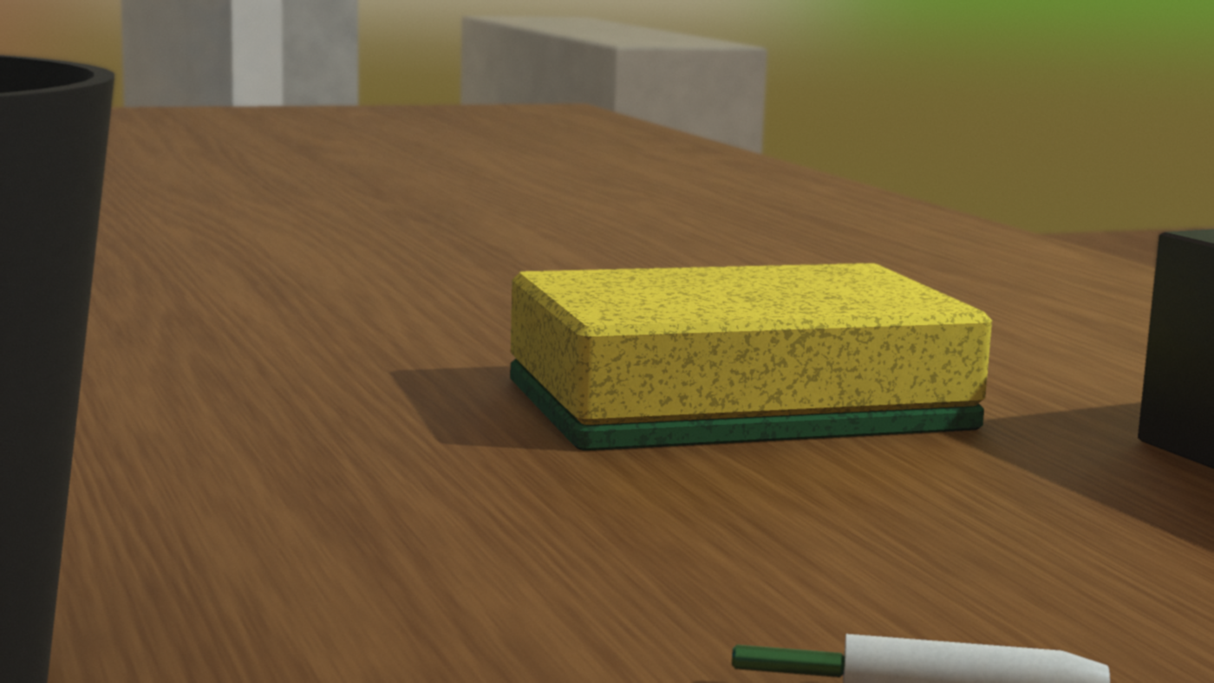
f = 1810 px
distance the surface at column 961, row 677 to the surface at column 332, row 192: 21.5 inches.
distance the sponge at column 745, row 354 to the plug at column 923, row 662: 5.8 inches.
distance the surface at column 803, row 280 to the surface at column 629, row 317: 2.8 inches.
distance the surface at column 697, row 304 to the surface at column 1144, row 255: 192.6 inches.
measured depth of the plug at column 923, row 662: 11.2 inches.
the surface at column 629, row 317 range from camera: 16.7 inches.
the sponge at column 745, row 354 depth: 16.7 inches.
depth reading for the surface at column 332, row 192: 31.0 inches.
